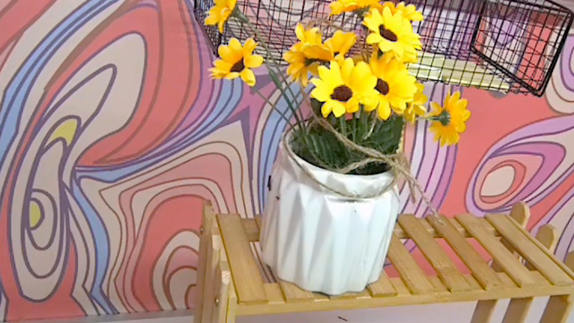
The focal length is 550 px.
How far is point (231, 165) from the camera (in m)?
0.726
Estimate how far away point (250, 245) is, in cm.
40.1
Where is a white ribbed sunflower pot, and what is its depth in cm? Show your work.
Position in the image: (327, 228)
Edges: (264, 207), (389, 242)
Size in pixels = sqrt((389 - 264)^2 + (242 - 207)^2) = 130 px
True size ≈ 8.5 cm
Depth = focal length * true size / size in pixels = 550 * 8.5 / 130 = 36.0 cm
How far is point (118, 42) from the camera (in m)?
0.613
